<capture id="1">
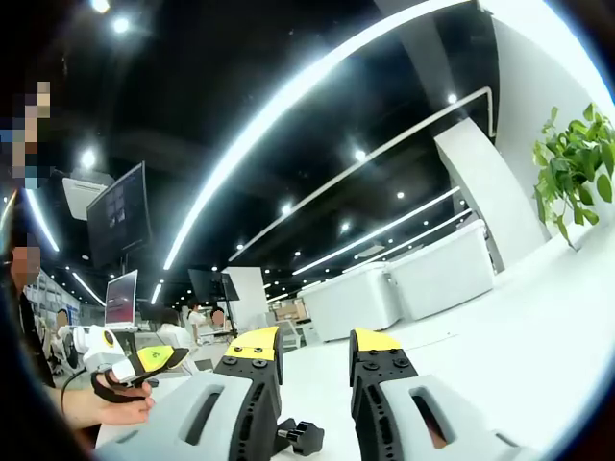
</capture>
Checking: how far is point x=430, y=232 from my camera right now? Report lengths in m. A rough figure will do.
4.8
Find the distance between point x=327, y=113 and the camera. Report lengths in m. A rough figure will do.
2.2
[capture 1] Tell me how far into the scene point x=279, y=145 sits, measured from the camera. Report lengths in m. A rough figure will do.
2.5
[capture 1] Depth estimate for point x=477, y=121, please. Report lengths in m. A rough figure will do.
2.3
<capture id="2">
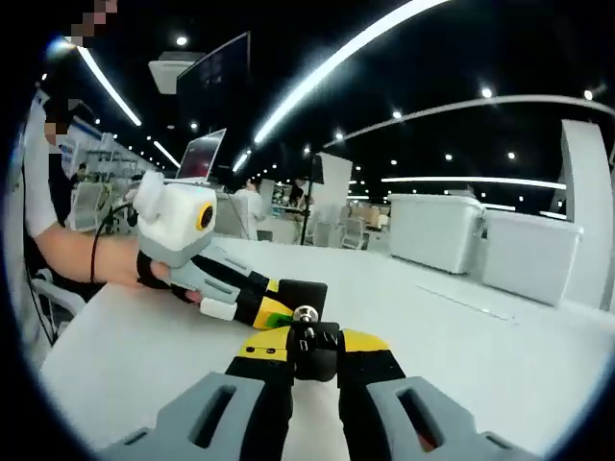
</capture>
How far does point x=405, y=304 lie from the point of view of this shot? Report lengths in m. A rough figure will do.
0.3
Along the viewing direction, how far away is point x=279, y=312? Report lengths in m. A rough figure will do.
0.2
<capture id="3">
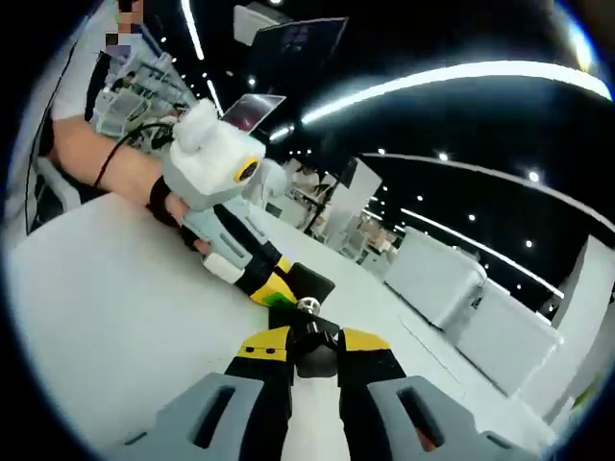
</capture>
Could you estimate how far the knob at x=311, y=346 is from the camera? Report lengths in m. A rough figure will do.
0.1
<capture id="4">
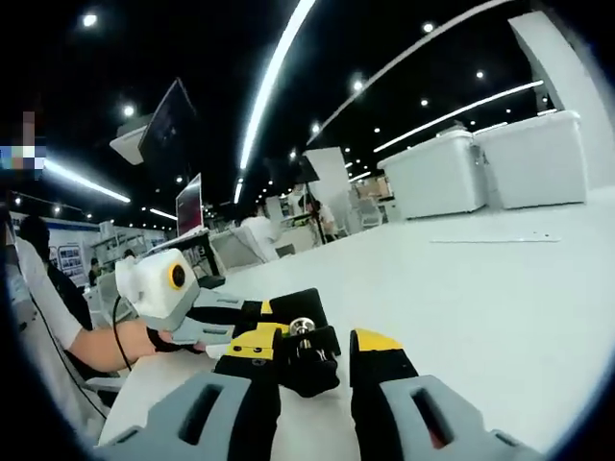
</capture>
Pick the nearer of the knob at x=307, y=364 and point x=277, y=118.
knob at x=307, y=364
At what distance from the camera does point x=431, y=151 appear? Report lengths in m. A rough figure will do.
0.6
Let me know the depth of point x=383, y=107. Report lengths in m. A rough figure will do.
3.6
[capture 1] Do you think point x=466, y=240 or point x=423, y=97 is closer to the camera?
point x=466, y=240
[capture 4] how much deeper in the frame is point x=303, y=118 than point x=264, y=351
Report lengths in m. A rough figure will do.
3.5
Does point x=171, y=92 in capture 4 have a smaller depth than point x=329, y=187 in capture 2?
yes
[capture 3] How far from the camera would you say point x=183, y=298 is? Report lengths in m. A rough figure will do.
0.1
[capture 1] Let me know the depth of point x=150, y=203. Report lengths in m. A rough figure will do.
2.4
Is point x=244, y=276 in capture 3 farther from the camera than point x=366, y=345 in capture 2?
yes
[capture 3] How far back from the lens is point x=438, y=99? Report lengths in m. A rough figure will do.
1.9
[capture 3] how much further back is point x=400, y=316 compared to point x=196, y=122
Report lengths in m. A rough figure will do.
0.4
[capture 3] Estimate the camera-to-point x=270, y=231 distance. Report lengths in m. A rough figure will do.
0.5
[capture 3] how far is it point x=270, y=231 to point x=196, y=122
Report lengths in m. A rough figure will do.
0.4
